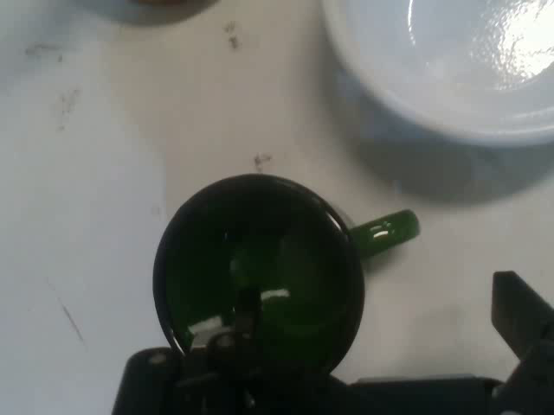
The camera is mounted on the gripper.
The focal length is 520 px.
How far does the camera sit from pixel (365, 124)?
11.1 inches
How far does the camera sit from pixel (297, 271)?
10.5 inches
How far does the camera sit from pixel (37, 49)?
13.1 inches
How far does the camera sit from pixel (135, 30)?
12.4 inches
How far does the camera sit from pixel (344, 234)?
8.0 inches
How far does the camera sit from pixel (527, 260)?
10.3 inches
